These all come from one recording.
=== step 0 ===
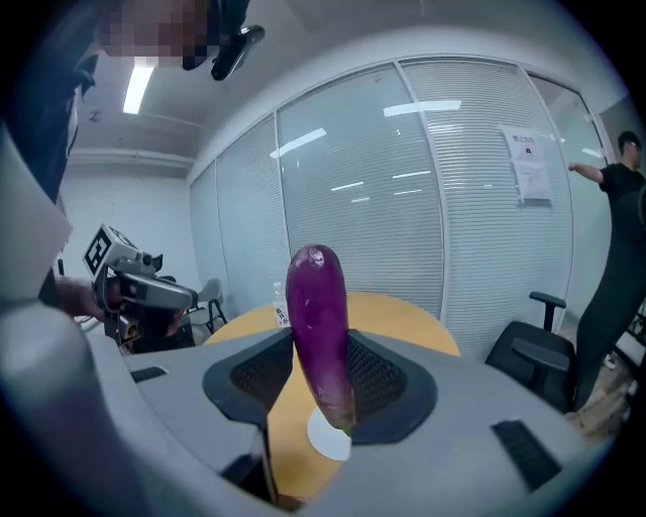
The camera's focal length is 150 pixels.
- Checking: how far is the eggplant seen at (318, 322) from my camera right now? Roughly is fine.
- 97 millimeters
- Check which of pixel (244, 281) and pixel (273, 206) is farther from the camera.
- Pixel (244, 281)
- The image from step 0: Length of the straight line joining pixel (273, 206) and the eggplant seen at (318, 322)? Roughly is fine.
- 1317 millimeters
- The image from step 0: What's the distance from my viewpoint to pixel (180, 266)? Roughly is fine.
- 2074 millimeters
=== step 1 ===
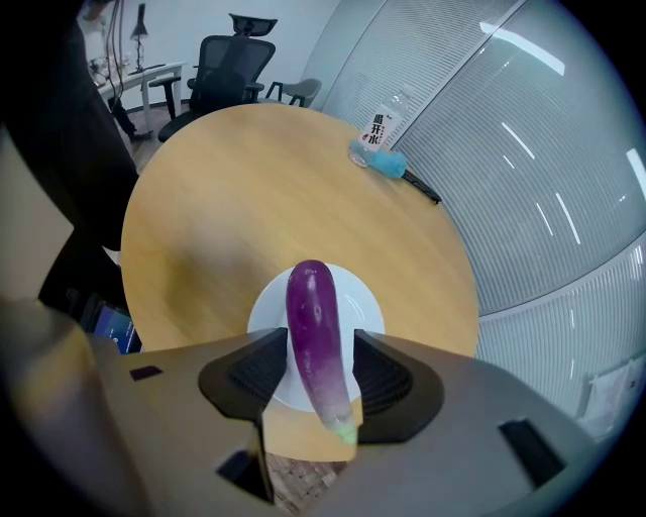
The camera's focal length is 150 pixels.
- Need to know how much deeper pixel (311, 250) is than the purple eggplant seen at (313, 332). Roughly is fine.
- 104 millimeters
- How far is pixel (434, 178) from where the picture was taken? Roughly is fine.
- 649 millimeters
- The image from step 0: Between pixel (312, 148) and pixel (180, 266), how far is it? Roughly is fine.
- 2803 millimeters
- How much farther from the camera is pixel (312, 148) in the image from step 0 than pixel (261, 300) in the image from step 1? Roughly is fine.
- 864 millimeters
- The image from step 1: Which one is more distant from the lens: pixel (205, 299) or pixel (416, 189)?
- Pixel (416, 189)
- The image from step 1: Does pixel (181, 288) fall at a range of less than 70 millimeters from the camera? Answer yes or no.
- No
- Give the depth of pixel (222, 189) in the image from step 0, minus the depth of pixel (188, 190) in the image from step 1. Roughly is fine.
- 1416 millimeters
